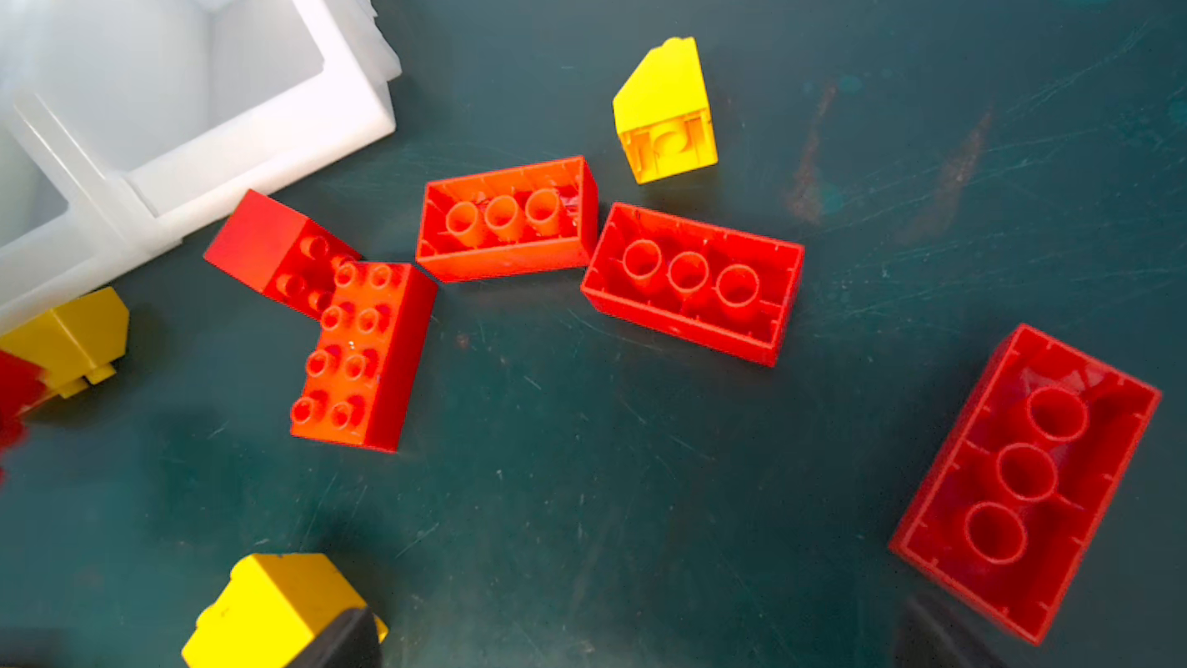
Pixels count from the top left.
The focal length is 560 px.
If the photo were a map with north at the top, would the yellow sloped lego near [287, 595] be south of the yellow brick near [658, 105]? yes
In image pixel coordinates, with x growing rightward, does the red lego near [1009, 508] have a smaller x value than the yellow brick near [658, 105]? no
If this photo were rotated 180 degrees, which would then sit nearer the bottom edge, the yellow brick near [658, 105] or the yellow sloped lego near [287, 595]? the yellow brick
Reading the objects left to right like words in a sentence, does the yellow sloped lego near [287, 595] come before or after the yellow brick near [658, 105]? before
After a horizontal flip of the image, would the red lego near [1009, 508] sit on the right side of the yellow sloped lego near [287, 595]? no
